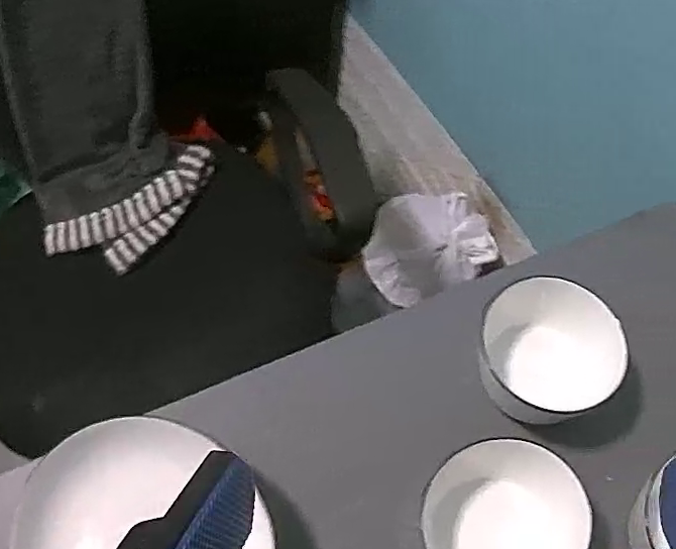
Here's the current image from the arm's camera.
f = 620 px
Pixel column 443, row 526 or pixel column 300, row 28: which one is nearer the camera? pixel column 443, row 526
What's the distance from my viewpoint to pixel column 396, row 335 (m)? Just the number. 0.460
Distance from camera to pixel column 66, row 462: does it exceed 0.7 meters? no
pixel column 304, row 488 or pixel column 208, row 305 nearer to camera pixel column 304, row 488
